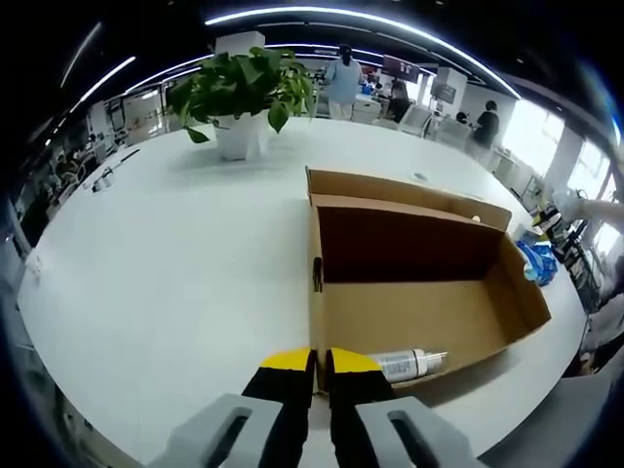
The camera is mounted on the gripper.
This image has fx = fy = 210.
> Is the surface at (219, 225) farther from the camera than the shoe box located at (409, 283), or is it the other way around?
surface at (219, 225)
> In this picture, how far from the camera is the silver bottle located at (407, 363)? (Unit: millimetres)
153
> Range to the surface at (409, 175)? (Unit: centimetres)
48.5
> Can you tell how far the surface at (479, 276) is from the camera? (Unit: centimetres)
26.6
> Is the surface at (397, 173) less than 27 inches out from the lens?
Yes.
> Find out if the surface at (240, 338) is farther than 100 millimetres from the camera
Yes.
